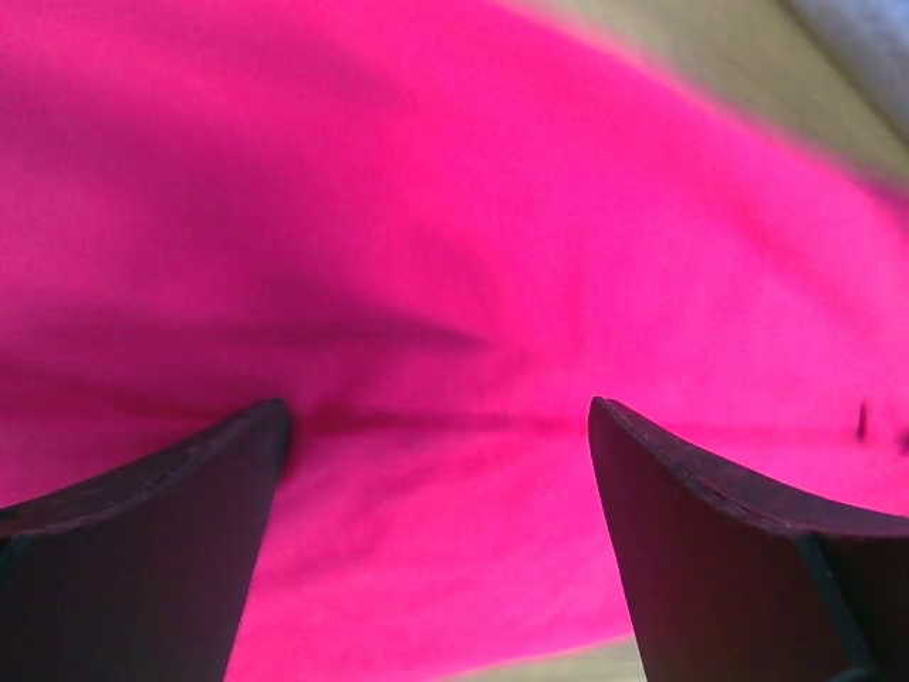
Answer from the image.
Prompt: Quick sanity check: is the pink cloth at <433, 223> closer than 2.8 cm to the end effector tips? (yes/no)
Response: no

